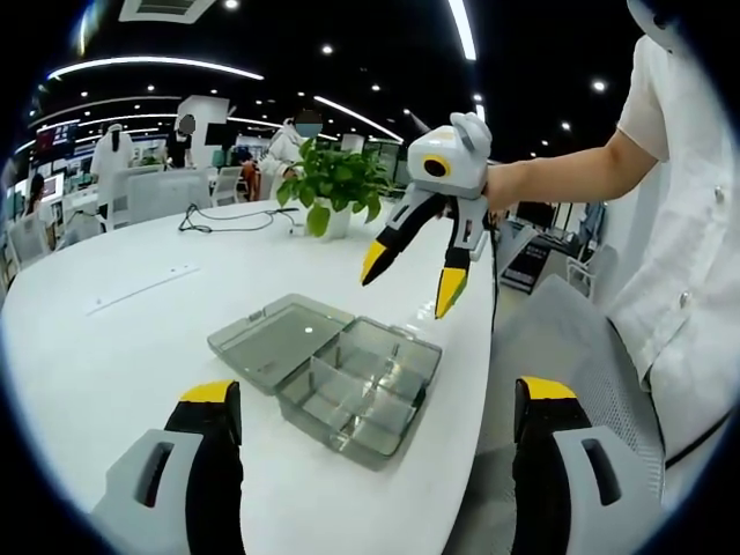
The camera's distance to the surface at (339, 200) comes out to 670 millimetres.
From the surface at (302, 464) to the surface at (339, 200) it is 638 millimetres.
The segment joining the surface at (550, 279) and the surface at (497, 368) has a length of 172 millimetres.
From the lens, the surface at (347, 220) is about 766 millimetres away.
